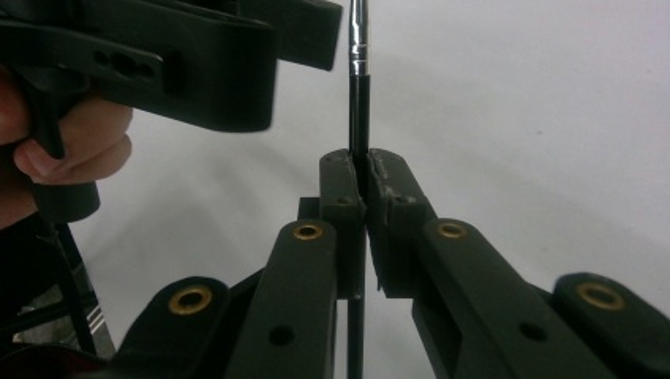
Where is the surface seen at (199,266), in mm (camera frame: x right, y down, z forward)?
(-90, 52, 230)

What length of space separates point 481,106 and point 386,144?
59 mm

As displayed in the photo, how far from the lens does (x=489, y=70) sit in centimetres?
20.9

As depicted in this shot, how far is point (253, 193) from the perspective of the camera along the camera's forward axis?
24.3 cm

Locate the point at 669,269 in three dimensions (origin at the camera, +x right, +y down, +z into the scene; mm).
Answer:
(127, 31, 130)

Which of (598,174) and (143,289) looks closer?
(598,174)

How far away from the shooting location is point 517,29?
0.707ft

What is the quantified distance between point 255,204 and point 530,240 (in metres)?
0.166

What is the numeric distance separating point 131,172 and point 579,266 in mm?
338

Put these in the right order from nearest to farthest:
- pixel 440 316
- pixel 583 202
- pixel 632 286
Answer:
pixel 440 316 → pixel 632 286 → pixel 583 202

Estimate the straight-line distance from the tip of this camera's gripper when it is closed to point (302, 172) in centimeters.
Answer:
12.6

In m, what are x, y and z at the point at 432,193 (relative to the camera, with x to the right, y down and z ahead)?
(0.053, 0.002, 0.186)

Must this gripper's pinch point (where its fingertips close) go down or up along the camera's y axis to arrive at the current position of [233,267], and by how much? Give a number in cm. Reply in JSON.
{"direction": "down", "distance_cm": 4.4}

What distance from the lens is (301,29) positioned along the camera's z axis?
0.420 feet

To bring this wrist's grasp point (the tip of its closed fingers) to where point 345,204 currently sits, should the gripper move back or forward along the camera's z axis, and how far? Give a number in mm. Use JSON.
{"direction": "back", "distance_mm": 32}

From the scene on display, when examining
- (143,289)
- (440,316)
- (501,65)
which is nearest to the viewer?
(440,316)

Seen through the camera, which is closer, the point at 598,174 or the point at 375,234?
the point at 375,234

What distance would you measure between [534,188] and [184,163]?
0.843 feet

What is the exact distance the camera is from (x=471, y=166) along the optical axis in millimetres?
184

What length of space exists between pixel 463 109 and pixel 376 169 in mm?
131

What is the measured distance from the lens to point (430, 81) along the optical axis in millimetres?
224

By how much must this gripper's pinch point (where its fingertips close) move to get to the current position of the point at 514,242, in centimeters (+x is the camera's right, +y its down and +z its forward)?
(7.4, 1.8, 4.5)

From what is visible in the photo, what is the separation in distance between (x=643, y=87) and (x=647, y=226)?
0.074 meters

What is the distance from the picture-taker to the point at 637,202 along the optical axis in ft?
0.474

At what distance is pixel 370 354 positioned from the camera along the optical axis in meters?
0.161

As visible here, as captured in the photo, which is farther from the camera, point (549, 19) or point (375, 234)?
point (549, 19)

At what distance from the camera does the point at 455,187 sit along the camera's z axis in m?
0.182
